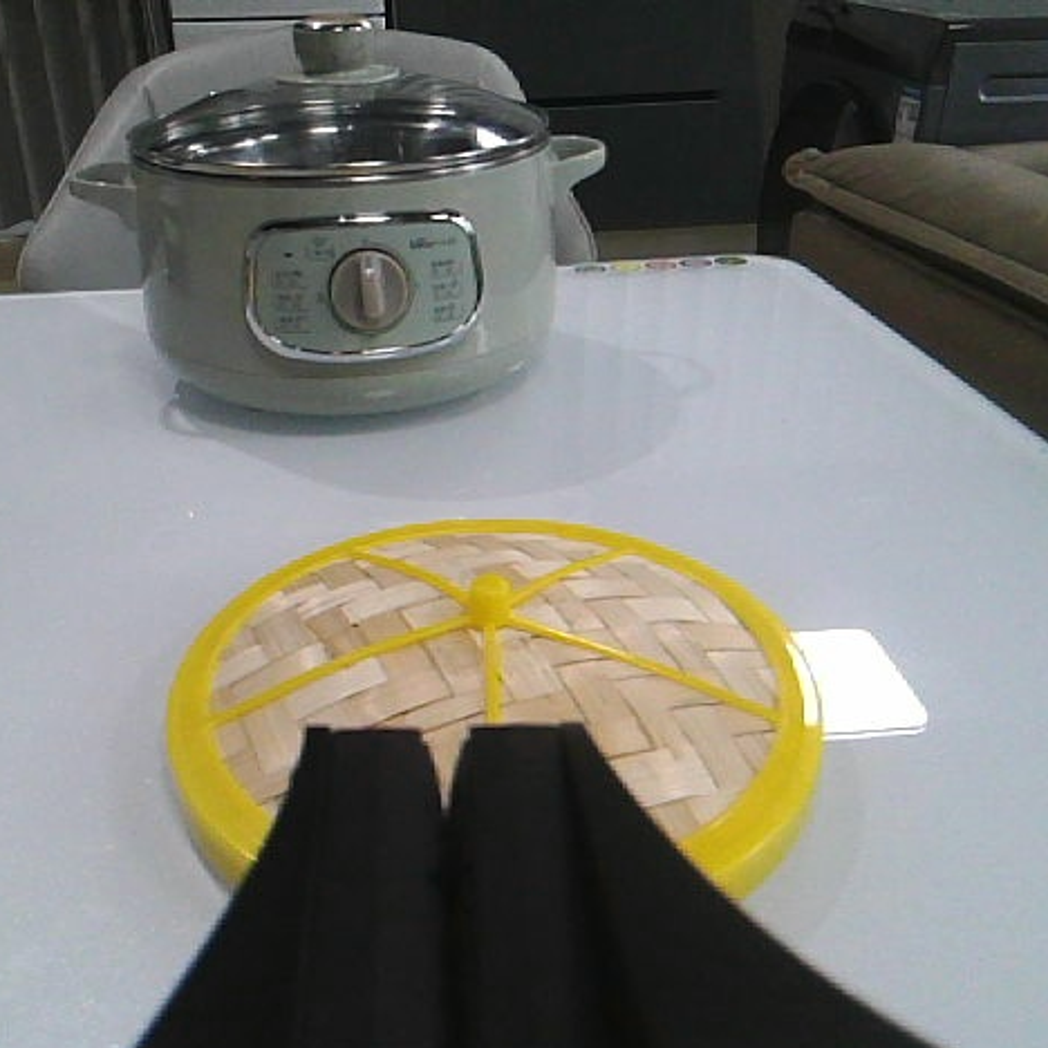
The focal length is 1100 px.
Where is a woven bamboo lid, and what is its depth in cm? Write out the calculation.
Position in the image: (437, 628)
Opposite edges: (174, 693), (816, 713)
Size in the image = sqrt((816 - 174)^2 + (713 - 693)^2) = 642 px
True size ≈ 21.4 cm
Depth = focal length * true size / size in the image = 1100 * 21.4 / 642 = 36.7 cm
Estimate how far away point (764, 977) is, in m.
0.073
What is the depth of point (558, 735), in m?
0.113
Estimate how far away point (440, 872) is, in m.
0.094
